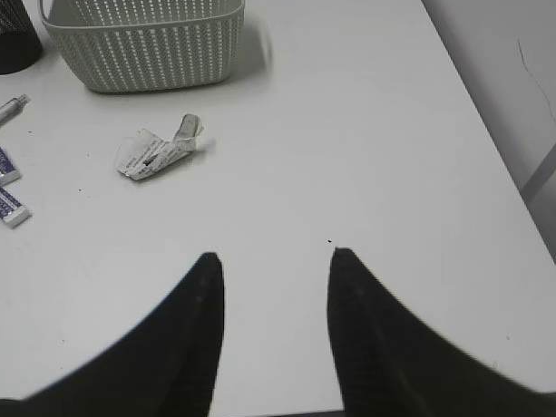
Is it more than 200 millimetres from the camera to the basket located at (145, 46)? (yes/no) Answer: yes
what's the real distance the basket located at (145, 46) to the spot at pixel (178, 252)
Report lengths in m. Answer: 0.217 metres
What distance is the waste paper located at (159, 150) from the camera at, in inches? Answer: 17.0 inches
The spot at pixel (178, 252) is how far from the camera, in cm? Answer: 38.3 centimetres
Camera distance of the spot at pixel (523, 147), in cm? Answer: 47.6 centimetres
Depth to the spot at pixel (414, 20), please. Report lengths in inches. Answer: 23.6 inches
